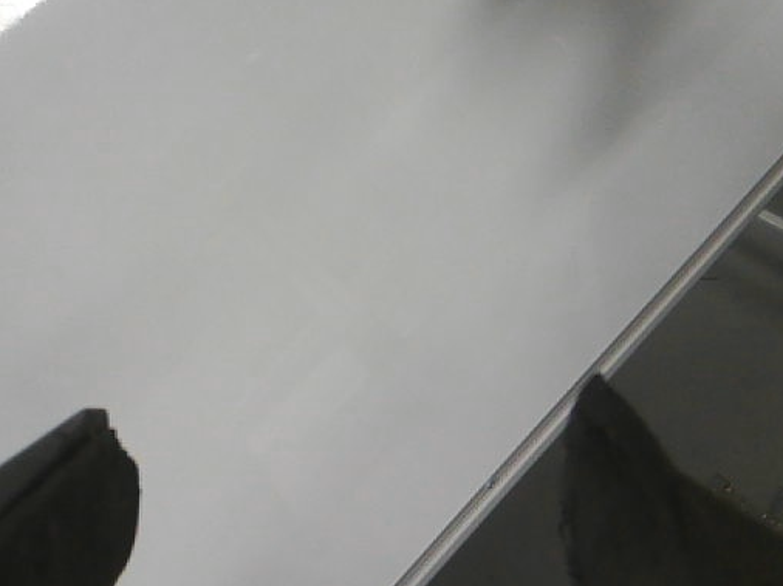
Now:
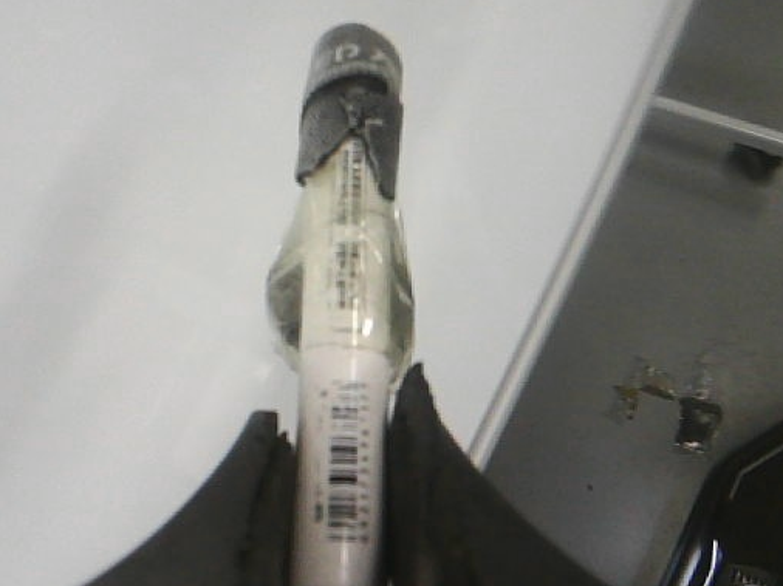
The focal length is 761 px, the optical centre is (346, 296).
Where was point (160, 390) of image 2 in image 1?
[315, 272]
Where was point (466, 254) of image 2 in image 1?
[582, 255]
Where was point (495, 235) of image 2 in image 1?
[612, 249]
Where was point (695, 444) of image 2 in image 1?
hidden
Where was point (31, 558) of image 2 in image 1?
[190, 365]
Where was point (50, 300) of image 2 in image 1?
[261, 175]
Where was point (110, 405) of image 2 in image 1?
[277, 270]
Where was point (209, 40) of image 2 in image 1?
[425, 20]
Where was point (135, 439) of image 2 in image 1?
[287, 304]
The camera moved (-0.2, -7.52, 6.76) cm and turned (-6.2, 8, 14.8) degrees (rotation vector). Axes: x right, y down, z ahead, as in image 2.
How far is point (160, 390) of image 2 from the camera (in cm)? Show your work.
Match in image 1: (315, 272)
Lens distortion: small
Without the rotation = (315, 272) rotated by (6.2, -8, -14.8) degrees = (192, 212)
Disparity in y = 212 − 390 = -178 px
Pixels from centre = 212 − 296 = -84 px
Depth = (focal length × move down − pixels from centre × move ahead) ÷ disparity = (761 × (-7.52) − (-84) × 6.76) ÷ (-178) = (-5722.72 − (-567.84)) ÷ (-178) = -5154.88 ÷ (-178) = 29.0 cm
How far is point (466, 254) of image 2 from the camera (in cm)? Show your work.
Match in image 1: (582, 255)
Lens distortion: small
Without the rotation = (582, 255) rotated by (6.2, -8, -14.8) degrees = (445, 130)
Disparity in y = 130 − 254 = -124 px
Pixels from centre = 130 − 296 = -166 px
Depth = (focal length × move down − pixels from centre × move ahead) ÷ disparity = (761 × (-7.52) − (-166) × 6.76) ÷ (-124) = (-5722.72 − (-1122.16)) ÷ (-124) = -4600.56 ÷ (-124) = 37.1 cm
